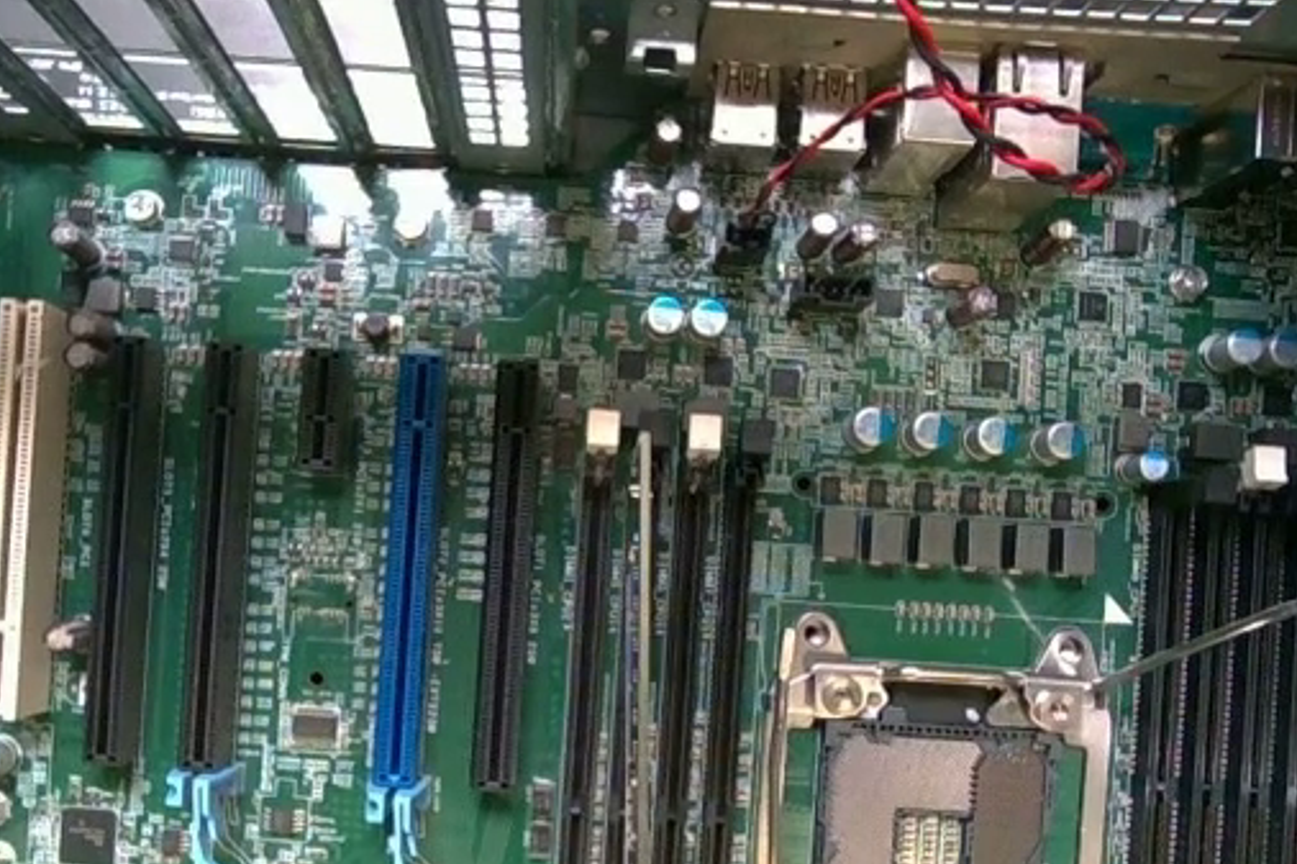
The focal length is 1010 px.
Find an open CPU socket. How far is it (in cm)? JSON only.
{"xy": [936, 842], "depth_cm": 22.0}
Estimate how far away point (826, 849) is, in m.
0.22
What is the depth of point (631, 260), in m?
0.22
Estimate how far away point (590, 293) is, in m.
0.22
